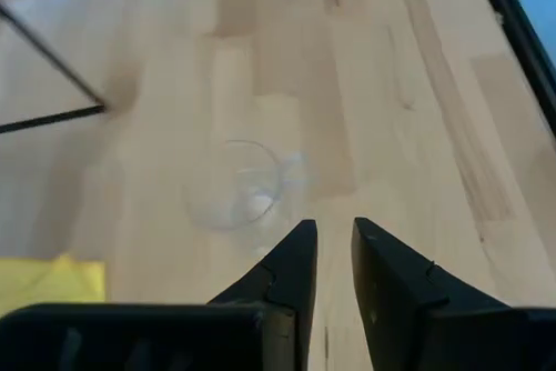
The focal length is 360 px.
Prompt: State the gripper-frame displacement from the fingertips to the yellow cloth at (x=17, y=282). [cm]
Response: left by 27.8 centimetres, down by 15.3 centimetres, forward by 18.0 centimetres

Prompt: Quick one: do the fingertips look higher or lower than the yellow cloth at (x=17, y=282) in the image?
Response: higher

